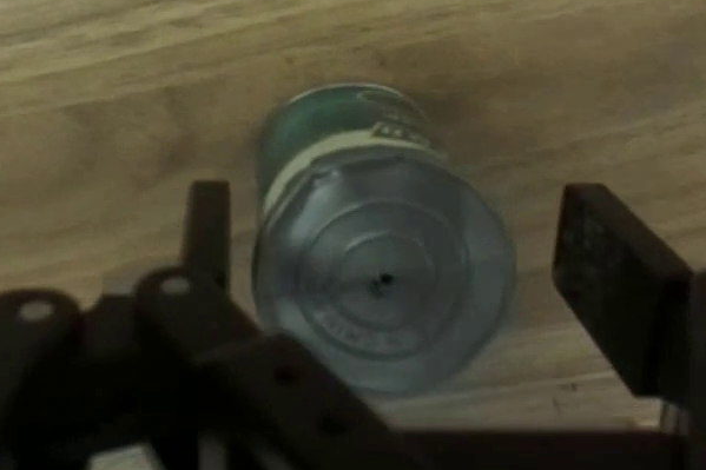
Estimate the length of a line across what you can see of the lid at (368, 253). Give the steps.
True size ≈ 4.4 cm
Opposite edges: (287, 195), (487, 339)
Size in pixels = sqrt((487 - 287)^2 + (339 - 195)^2) = 246 px
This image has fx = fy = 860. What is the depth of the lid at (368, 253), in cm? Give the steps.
Distance from the camera = focal length * true size / size in pixels = 860 * 4.4 / 246 = 15.4 cm
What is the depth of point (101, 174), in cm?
21.4
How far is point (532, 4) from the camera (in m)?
0.20
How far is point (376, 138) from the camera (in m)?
0.15
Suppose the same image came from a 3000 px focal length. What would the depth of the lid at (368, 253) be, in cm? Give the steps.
Distance from the camera = focal length * true size / size in pixels = 3000 * 4.4 / 246 = 53.7 cm
